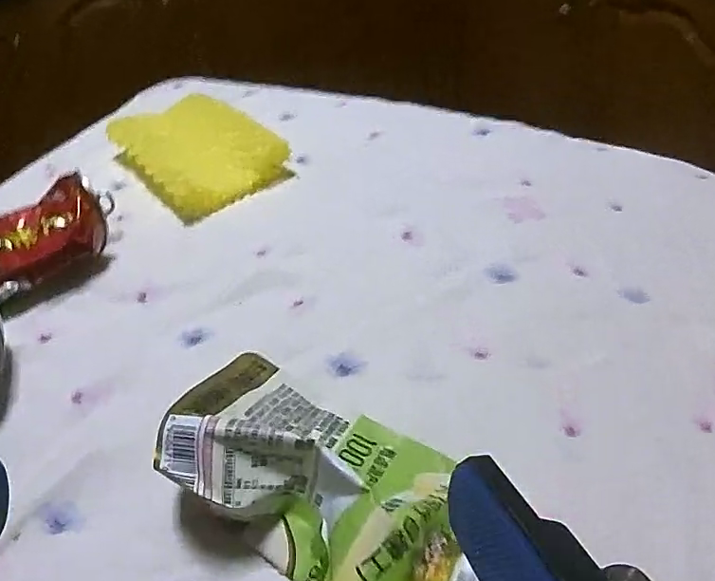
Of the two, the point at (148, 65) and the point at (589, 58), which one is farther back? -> the point at (148, 65)
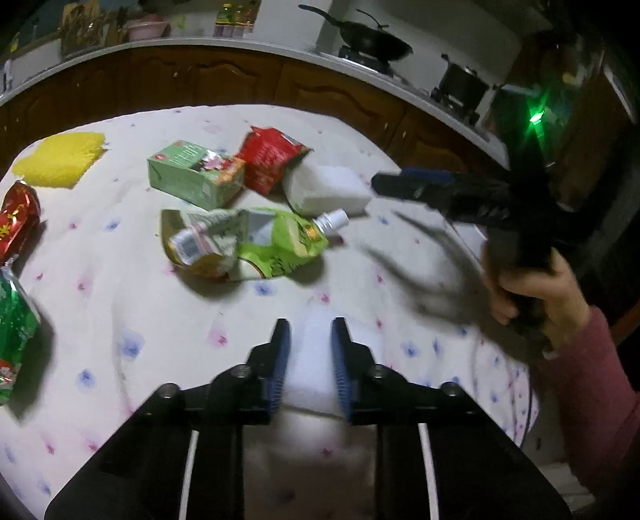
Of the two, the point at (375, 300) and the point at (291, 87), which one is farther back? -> the point at (291, 87)
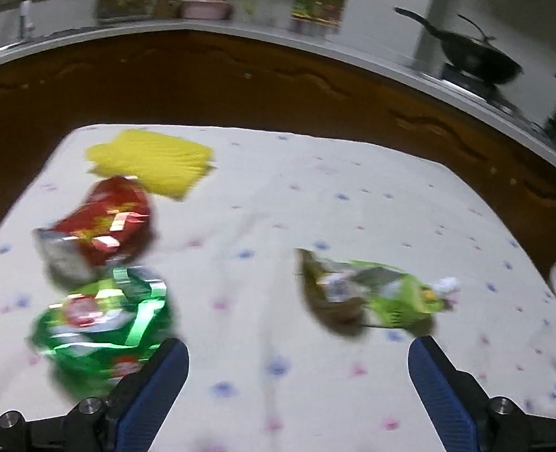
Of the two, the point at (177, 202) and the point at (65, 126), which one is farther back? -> the point at (65, 126)
